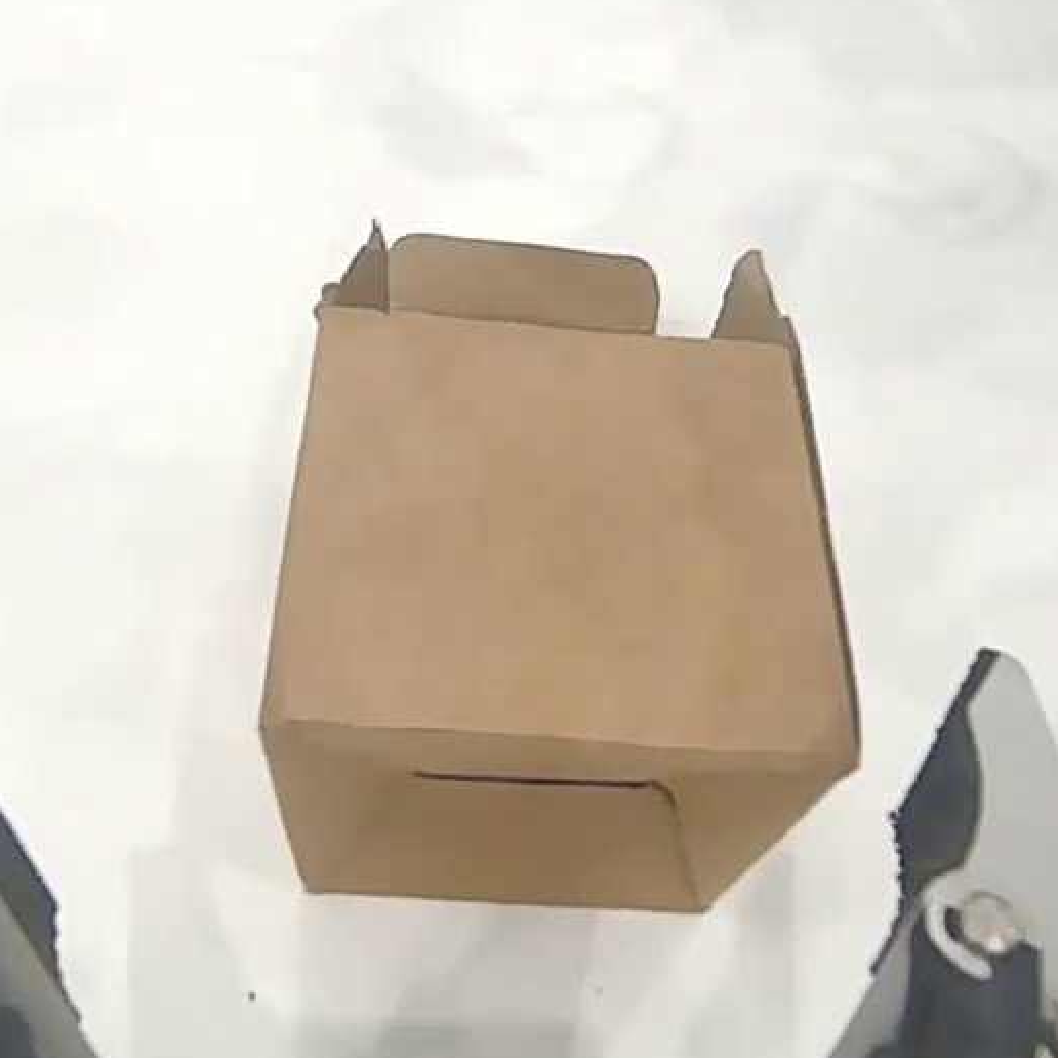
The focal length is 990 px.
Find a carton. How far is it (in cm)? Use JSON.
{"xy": [556, 601], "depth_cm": 13.5}
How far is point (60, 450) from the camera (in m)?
0.249
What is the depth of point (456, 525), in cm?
14.1
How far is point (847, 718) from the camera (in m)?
0.131
